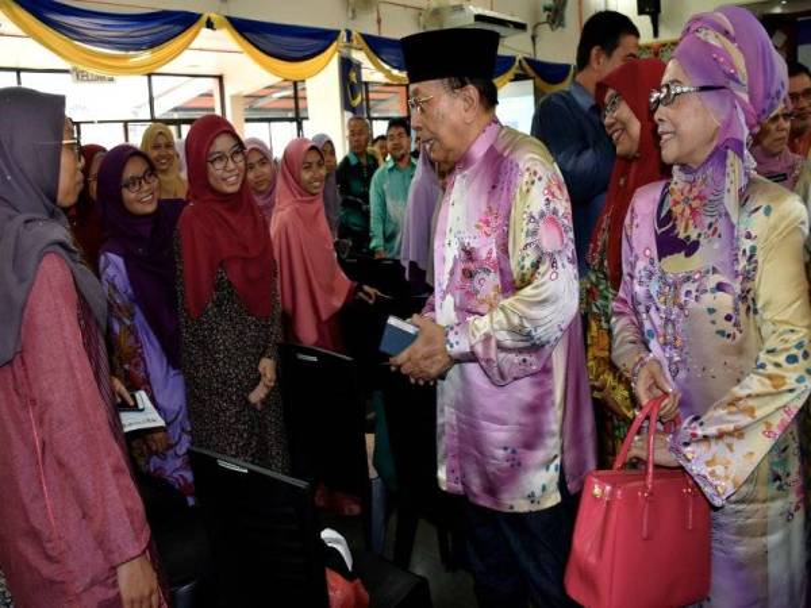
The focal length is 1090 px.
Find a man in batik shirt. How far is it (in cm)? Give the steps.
Position in the image: (502, 326)
Edge pixels: (465, 30), (538, 601)
Size in the image = sqrt((538 - 465)**2 + (601 - 30)**2) = 576 px
Real size ~ 101.7 cm
Depth = focal length * real size / size in the image = 1090 * 101.7 / 576 = 192.5 cm
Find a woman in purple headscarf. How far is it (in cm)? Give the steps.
Position in the image: (145, 303)
Edge pixels: (123, 146), (188, 500)
Size in the image = sqrt((188 - 123)**2 + (500 - 146)**2) = 360 px
Real size ~ 89.1 cm
Depth = focal length * real size / size in the image = 1090 * 89.1 / 360 = 269.8 cm
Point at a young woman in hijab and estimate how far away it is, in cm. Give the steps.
Position in the image: (606, 238)
Edge pixels: (602, 461), (634, 64)
Size in the image = sqrt((634 - 602)**2 + (461 - 64)**2) = 398 px
Real size ~ 81.1 cm
Depth = focal length * real size / size in the image = 1090 * 81.1 / 398 = 222.1 cm
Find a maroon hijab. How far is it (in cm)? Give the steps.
Position in the image: (627, 168)
Edge pixels: (611, 284), (644, 60)
Size in the image = sqrt((644 - 611)**2 + (284 - 60)**2) = 226 px
Real size ~ 46.2 cm
Depth = focal length * real size / size in the image = 1090 * 46.2 / 226 = 222.8 cm
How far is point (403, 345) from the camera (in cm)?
195.2
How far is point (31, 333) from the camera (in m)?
1.633
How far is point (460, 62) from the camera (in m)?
1.951
